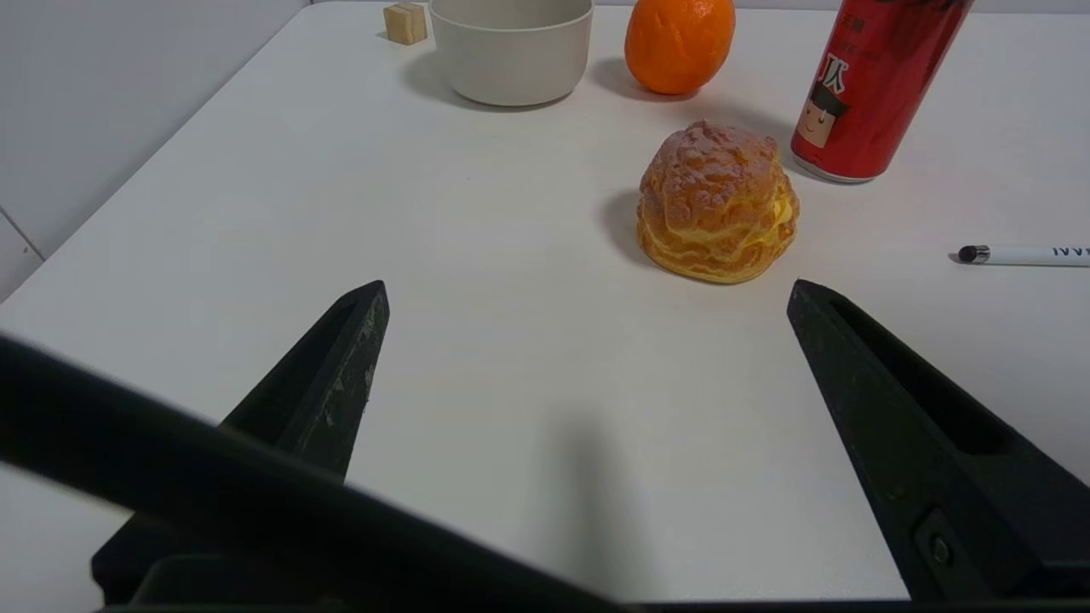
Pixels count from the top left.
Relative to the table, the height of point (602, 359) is 0.0 cm.
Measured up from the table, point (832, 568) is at 0.0 cm.
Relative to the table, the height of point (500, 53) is 4.0 cm.
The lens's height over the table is 17.6 cm.
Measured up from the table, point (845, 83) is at 5.4 cm.
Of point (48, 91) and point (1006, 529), point (48, 91) is lower.
